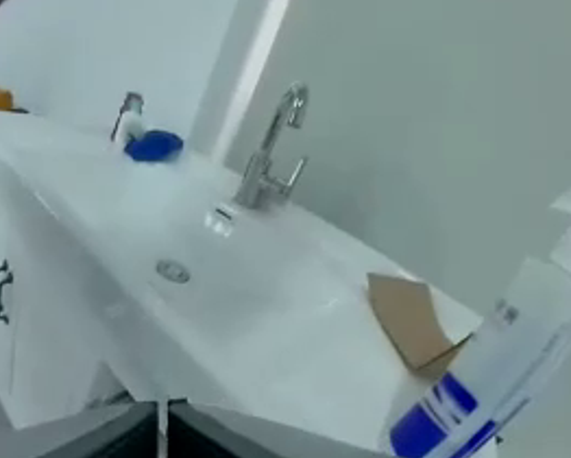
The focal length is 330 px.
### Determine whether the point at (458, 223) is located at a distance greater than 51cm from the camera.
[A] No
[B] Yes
B

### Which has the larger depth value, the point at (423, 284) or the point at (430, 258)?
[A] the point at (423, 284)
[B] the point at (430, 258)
B

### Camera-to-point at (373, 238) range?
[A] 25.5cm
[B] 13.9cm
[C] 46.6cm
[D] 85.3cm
D

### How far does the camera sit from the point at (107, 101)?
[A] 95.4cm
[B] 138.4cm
A

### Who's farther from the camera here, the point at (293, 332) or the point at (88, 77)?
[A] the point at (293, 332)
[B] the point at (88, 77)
B

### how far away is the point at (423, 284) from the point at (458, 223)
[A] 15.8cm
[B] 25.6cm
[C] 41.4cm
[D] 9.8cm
B

